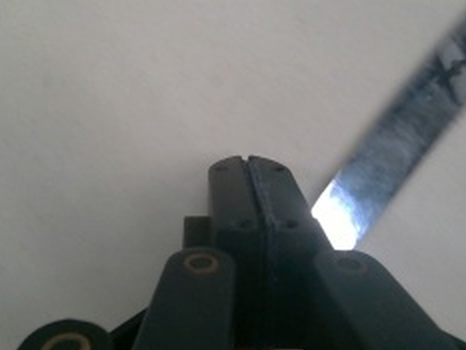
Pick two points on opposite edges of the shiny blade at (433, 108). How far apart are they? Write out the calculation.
Physical size ≈ 1.5 cm
Endpoints: (405, 86), (450, 122)
Apparent size = √((450 − 405)² + (122 − 86)²) = 58 px
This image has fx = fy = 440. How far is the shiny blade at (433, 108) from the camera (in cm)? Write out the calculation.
Depth = focal length × physical size ÷ apparent size = 440 × 1.5 ÷ 58 = 11.4 cm
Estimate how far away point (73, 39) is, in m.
0.122
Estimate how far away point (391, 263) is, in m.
0.107
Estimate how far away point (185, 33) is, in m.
0.120
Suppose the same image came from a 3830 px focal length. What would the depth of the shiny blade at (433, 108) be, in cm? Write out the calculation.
Depth = focal length × physical size ÷ apparent size = 3830 × 1.5 ÷ 58 = 99.1 cm
